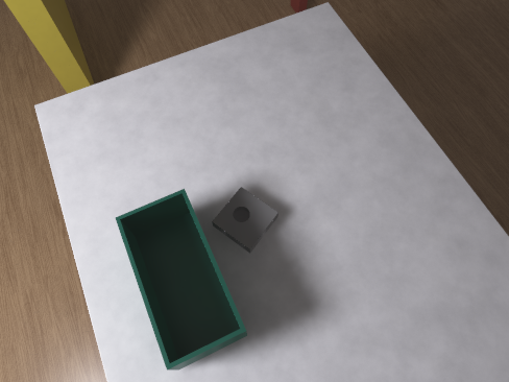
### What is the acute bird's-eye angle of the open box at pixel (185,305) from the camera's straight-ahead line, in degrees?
26°

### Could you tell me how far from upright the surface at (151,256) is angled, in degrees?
90°

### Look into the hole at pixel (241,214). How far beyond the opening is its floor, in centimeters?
1.8 cm

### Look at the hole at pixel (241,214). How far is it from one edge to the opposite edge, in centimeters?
3.6 cm

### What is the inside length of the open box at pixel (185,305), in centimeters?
27.0 cm

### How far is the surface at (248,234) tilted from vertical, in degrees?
90°

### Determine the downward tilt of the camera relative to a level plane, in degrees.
66°

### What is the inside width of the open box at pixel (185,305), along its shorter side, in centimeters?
12.5 cm

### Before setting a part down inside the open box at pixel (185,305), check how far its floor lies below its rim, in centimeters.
10.3 cm

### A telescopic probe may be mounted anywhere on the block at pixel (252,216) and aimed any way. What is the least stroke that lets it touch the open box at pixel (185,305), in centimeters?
2.6 cm

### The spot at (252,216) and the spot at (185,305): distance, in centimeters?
22.2 cm

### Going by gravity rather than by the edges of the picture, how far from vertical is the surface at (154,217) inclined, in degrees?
0°

